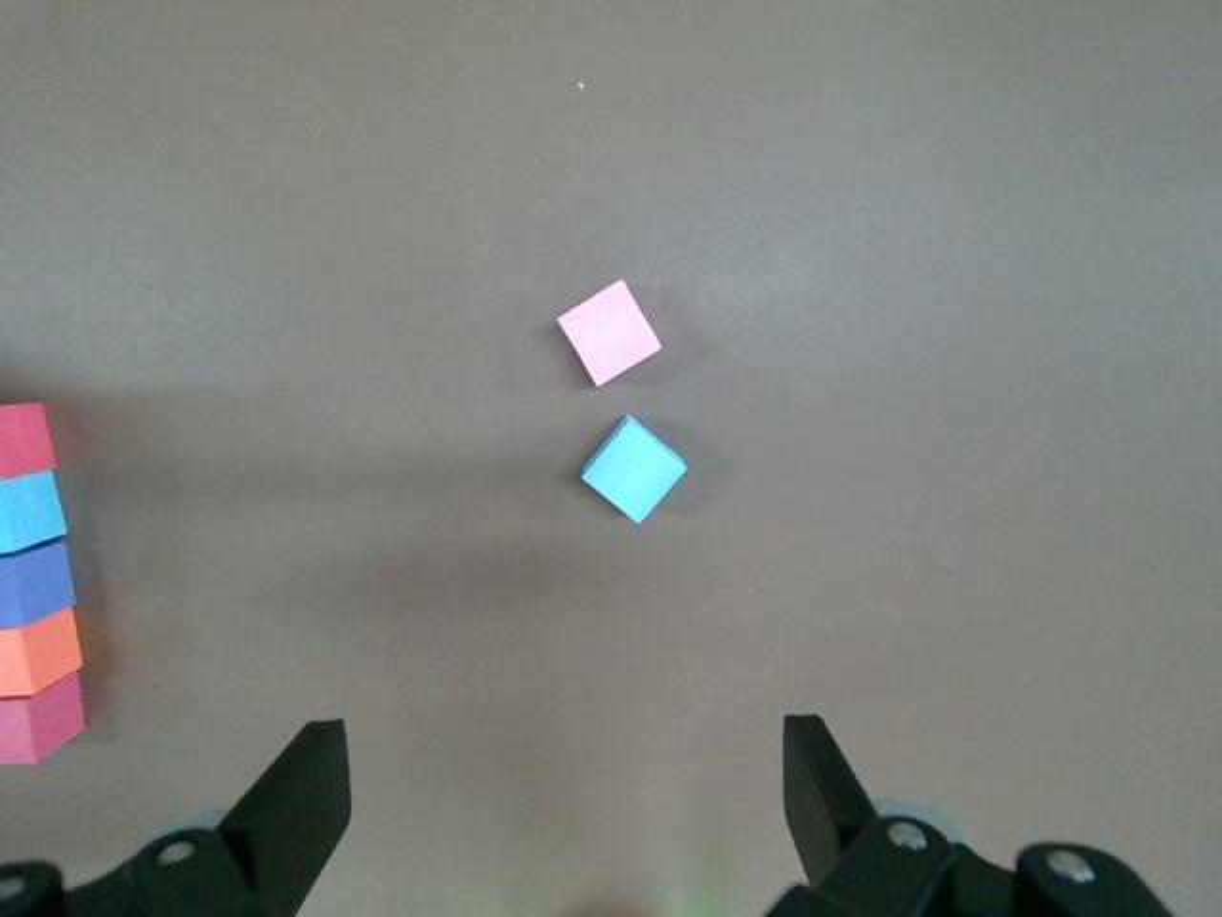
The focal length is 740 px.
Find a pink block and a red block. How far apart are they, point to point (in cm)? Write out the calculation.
Pink block: pixel (608, 333), depth ≈ 57.2 cm
Red block: pixel (27, 453), depth ≈ 63.0 cm
Gap in the image plane ≈ 50.9 cm
Depth gap = 63.0 - 57.2 = 5.8 cm
Distance = √(gap in the image plane² + depth gap²) = √(50.9² + 5.8²) = 51.2 cm
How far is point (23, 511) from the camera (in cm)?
62.1
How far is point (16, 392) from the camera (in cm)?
64.7
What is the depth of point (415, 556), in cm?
66.3
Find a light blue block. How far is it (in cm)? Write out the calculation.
Pixel: (31, 514)
Opposite edges: (19, 478), (34, 543)
Apparent span = √((34 - 19)² + (543 - 478)²) = 67 px
Actual span ≈ 5.7 cm
Depth = focal length · actual span / apparent span = 740 · 5.7 / 67 = 63.0 cm
